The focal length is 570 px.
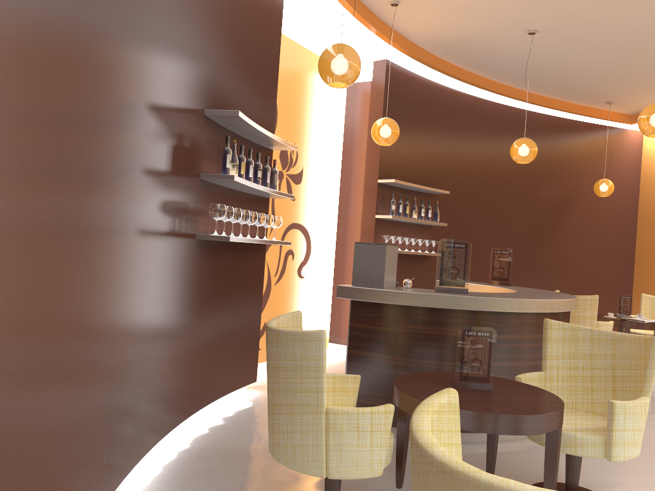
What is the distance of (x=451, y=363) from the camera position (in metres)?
4.17

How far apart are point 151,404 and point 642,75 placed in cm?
753

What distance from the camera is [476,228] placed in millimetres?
8589

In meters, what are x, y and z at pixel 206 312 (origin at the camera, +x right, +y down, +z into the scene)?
(-0.90, 0.50, 4.24)

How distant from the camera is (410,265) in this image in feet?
25.4

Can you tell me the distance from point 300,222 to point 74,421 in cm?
505

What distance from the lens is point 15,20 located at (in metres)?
1.30

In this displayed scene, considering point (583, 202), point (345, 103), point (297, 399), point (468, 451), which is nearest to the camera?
point (297, 399)

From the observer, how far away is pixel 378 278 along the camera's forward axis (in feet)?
14.2

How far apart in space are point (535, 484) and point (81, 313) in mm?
2872

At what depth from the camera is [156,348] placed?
11.0ft

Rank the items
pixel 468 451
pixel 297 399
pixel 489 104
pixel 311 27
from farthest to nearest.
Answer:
pixel 489 104
pixel 311 27
pixel 468 451
pixel 297 399

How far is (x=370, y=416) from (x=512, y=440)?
2.31m

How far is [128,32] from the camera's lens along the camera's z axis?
8.23 feet

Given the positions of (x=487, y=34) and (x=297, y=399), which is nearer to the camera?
(x=297, y=399)

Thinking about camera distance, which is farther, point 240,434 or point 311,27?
point 311,27

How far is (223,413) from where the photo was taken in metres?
4.51

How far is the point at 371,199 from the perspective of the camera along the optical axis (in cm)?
716

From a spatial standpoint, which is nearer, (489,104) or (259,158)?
(259,158)

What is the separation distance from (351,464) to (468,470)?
159cm

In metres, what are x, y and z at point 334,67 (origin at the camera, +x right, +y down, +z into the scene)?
(0.05, -1.19, 3.77)

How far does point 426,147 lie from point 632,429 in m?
5.37

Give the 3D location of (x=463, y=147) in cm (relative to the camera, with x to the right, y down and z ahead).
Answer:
(201, -145, 838)
